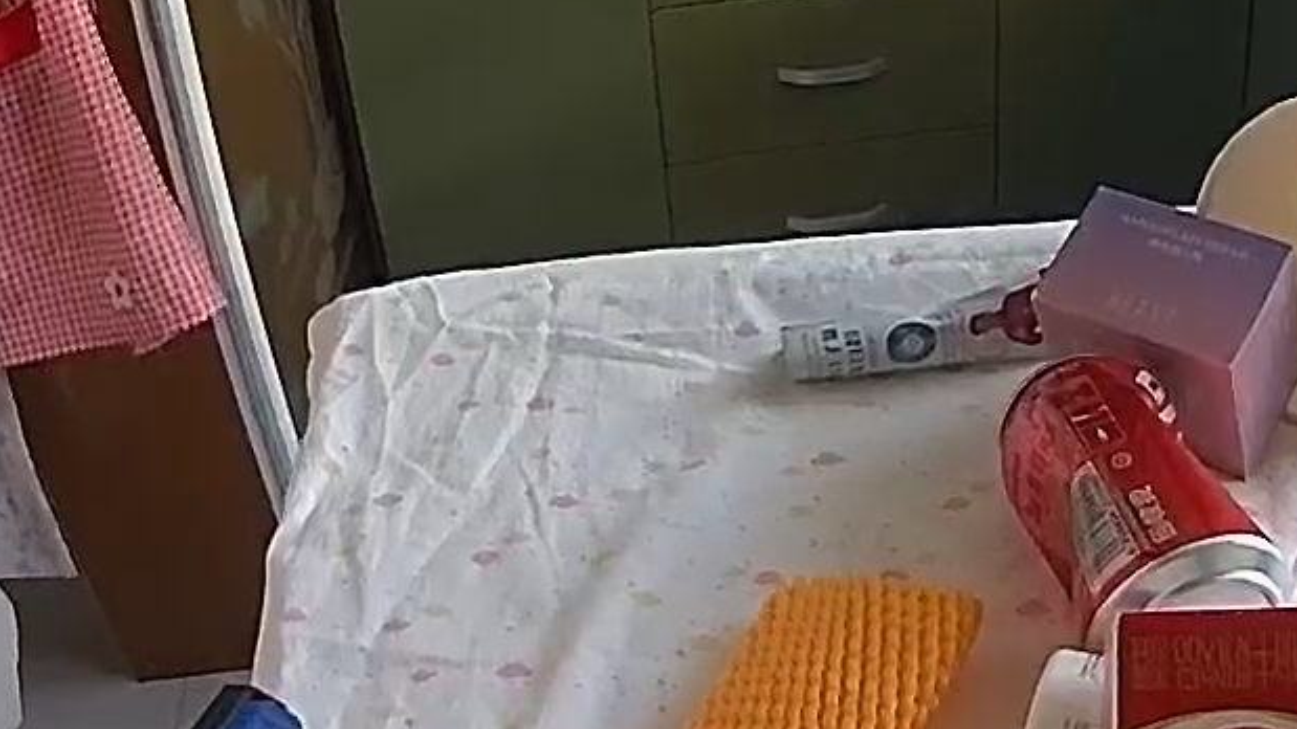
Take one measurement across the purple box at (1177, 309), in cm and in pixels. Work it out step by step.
True size ≈ 9.5 cm
Opposite edges: (1066, 237), (1293, 384)
Size in pixels = √((1293 - 1066)² + (384 - 237)²) = 270 px
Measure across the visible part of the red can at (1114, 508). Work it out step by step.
True size ≈ 5.4 cm
Opposite edges: (1038, 546), (1204, 465)
Size in pixels = √((1204 - 1038)² + (546 - 465)²) = 185 px
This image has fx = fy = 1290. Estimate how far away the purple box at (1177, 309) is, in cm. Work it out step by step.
Distance = focal length × true size / size in pixels = 1290 × 9.5 / 270 = 45.4 cm
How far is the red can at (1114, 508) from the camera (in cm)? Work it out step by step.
Distance = focal length × true size / size in pixels = 1290 × 5.4 / 185 = 37.7 cm
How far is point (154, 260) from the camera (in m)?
0.96
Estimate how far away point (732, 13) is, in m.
1.63
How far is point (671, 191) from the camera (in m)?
1.73
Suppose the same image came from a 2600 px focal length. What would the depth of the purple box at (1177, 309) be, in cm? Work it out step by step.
Distance = focal length × true size / size in pixels = 2600 × 9.5 / 270 = 91.5 cm
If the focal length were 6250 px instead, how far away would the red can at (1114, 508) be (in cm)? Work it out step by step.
Distance = focal length × true size / size in pixels = 6250 × 5.4 / 185 = 182.4 cm
